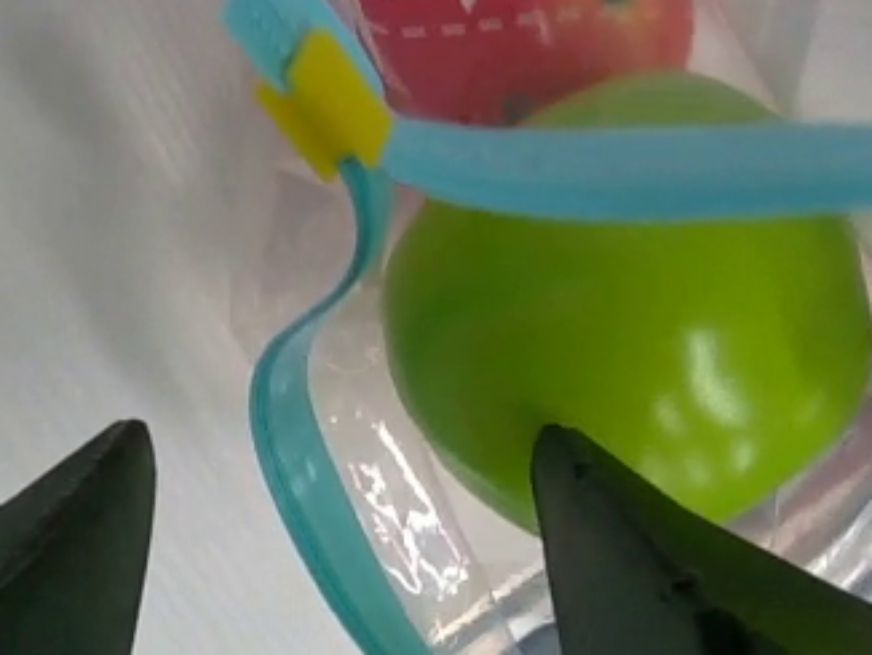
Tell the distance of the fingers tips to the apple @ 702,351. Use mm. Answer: 51
